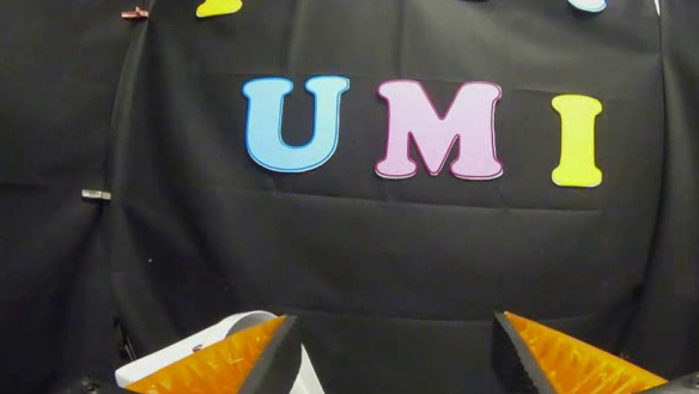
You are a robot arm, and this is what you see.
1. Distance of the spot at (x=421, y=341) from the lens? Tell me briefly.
The spot at (x=421, y=341) appears at a camera distance of 107.0 cm.
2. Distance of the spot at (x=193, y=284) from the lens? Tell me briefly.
The spot at (x=193, y=284) appears at a camera distance of 117.7 cm.
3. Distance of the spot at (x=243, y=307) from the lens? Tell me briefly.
The spot at (x=243, y=307) appears at a camera distance of 114.8 cm.
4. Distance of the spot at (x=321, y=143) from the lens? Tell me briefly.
The spot at (x=321, y=143) appears at a camera distance of 114.1 cm.
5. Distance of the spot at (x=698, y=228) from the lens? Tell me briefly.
The spot at (x=698, y=228) appears at a camera distance of 85.7 cm.
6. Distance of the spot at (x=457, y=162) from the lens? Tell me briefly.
The spot at (x=457, y=162) appears at a camera distance of 108.1 cm.
